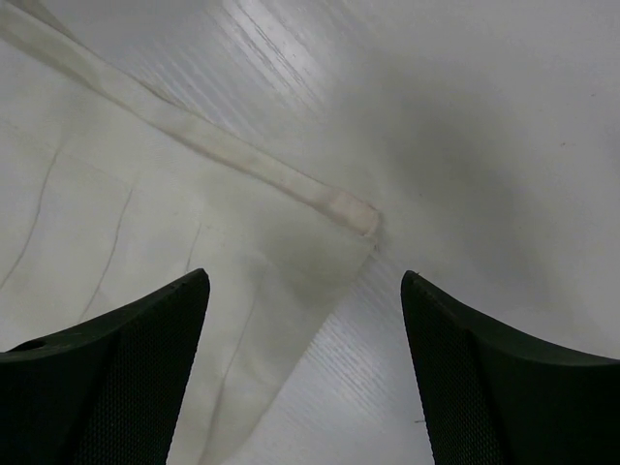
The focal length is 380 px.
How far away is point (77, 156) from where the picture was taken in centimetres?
17.7

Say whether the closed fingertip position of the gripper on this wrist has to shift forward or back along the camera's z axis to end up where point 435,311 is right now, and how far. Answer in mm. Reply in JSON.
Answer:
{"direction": "back", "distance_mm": 45}

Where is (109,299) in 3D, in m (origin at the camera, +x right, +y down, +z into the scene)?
(-0.110, 0.037, 0.198)

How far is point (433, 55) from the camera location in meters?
0.156

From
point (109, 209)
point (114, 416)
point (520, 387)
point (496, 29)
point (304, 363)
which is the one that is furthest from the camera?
point (304, 363)

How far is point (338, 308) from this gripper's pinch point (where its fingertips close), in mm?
55

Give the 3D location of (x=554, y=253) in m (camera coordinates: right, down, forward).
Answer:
(0.113, 0.011, 0.180)

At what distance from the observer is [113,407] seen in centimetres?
8.1

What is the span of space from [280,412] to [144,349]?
15.0 centimetres

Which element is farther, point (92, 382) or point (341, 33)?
point (341, 33)

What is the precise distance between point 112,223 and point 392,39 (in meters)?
0.155

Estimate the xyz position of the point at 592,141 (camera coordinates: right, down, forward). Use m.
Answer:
(0.119, -0.038, 0.163)

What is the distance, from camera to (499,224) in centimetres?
17.7

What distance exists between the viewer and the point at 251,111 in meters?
0.168

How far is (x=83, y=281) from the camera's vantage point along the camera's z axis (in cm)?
19.6

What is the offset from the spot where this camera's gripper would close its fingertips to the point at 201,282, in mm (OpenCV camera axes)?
(-38, 0, -8)

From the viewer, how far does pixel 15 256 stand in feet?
0.639

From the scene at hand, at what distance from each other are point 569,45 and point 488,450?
0.157 meters

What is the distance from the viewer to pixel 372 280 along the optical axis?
0.626 feet

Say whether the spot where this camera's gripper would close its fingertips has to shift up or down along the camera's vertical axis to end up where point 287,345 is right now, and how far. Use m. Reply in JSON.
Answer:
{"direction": "down", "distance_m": 0.044}

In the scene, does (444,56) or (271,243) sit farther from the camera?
(271,243)

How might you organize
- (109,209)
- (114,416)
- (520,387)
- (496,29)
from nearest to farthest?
1. (520,387)
2. (114,416)
3. (496,29)
4. (109,209)

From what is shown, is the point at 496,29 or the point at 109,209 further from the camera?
the point at 109,209

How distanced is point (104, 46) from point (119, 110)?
27 mm

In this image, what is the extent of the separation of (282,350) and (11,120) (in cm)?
17.3

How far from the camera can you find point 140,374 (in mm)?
94

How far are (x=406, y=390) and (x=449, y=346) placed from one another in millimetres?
134
